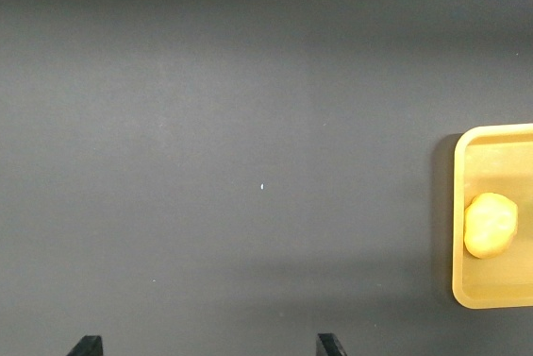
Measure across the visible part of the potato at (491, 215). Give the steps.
Real size ≈ 9.0 cm
Edge pixels: (491, 193), (491, 257)
Apparent size = 257 - 193 = 64 px
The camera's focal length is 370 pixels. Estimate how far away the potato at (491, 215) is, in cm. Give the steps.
Depth = focal length * real size / apparent size = 370 * 9.0 / 64 = 52.0 cm
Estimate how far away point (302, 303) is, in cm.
56.6
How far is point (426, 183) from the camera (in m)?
0.541
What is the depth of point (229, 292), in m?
0.565
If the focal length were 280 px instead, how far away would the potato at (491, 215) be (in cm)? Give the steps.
Depth = focal length * real size / apparent size = 280 * 9.0 / 64 = 39.4 cm
